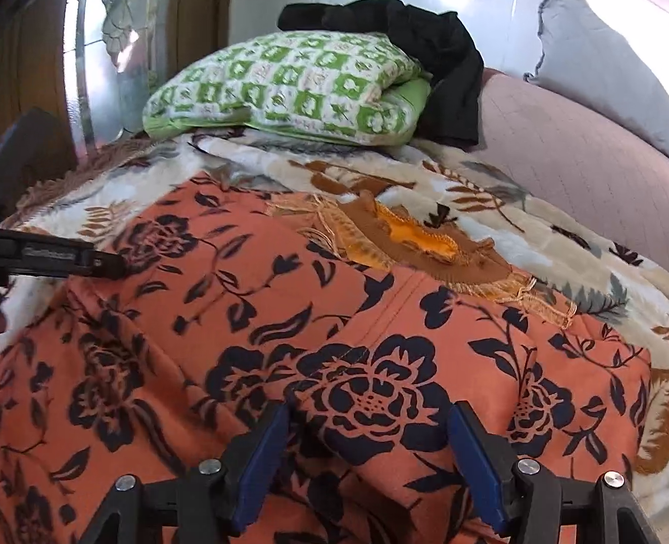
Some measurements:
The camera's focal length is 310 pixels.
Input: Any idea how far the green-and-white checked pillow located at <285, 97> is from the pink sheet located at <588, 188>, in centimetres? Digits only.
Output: 44.0
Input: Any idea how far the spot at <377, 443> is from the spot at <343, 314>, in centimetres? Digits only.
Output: 9.1
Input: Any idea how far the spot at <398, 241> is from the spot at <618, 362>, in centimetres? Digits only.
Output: 20.4
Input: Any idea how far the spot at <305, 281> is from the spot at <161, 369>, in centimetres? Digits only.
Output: 10.5
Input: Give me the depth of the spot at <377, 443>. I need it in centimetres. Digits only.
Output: 10.2
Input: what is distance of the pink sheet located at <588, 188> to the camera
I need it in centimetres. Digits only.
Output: 31.7
